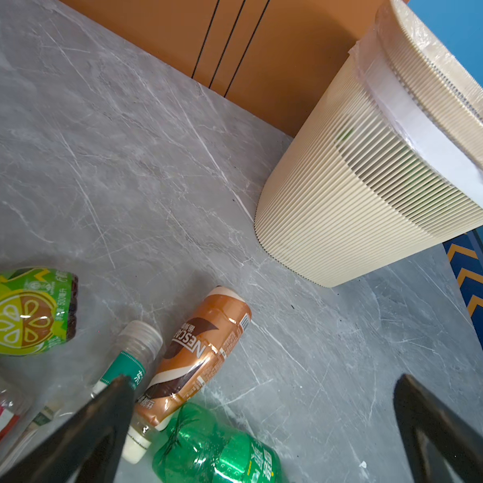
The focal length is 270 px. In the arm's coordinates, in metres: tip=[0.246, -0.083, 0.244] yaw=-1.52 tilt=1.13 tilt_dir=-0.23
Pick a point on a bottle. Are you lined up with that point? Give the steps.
Bottle: pixel (203, 343)
Where the gripper would land if it went straight down: (135, 417)
Offset right in the picture ≈ 0.039 m
Offset up in the picture ≈ 0.058 m
Picture right, in the arm's axes = (cos(yaw), sin(yaw)) = (cos(-1.52), sin(-1.52)) = (0.051, -0.999)
Picture up, in the arm's axes = (-sin(yaw), cos(yaw)) = (0.999, 0.051)
Move = offset right × picture right + offset up × picture up = 0.039 × (0.051, -0.999) + 0.058 × (0.999, 0.051) = (0.060, -0.036) m
Target = tip + move = (0.246, -0.083) + (0.060, -0.036) = (0.306, -0.119) m
Distance to move = √(0.060² + (-0.036)²) = 0.070 m
Lined up (within 0.02 m)? 0.070 ≥ 0.02, so no
